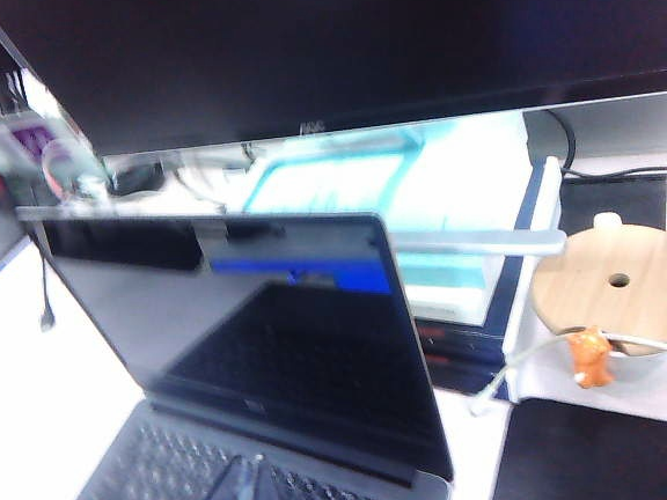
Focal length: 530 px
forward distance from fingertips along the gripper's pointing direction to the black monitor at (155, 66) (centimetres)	37.2
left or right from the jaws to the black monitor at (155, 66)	left
